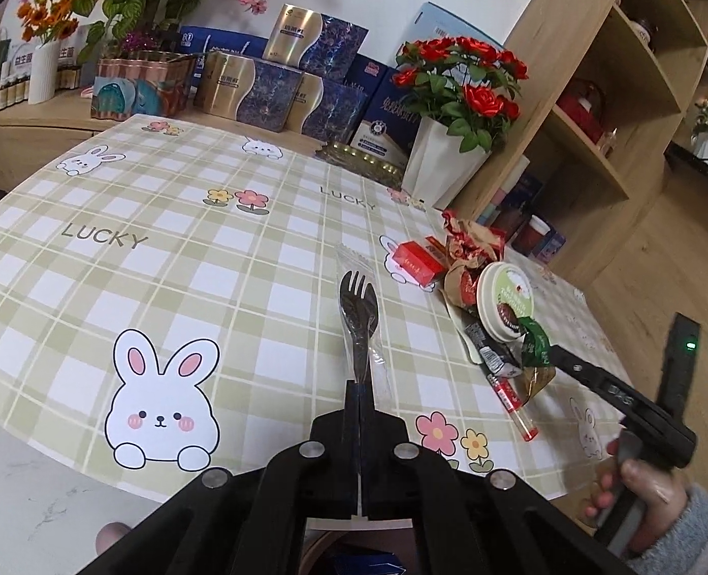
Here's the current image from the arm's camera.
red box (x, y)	x=417, y=264
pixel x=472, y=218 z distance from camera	67.8cm
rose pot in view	1
